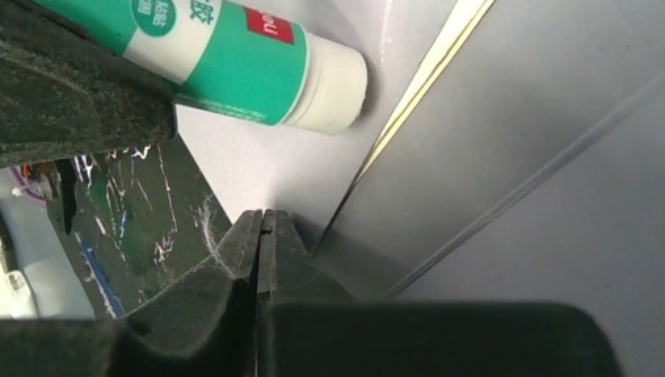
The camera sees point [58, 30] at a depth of 0.068m.
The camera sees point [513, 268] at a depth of 0.099m.
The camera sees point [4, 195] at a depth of 0.614m.
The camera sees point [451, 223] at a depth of 0.106m.
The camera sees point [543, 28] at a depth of 0.079m.
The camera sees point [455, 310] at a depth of 0.035m.
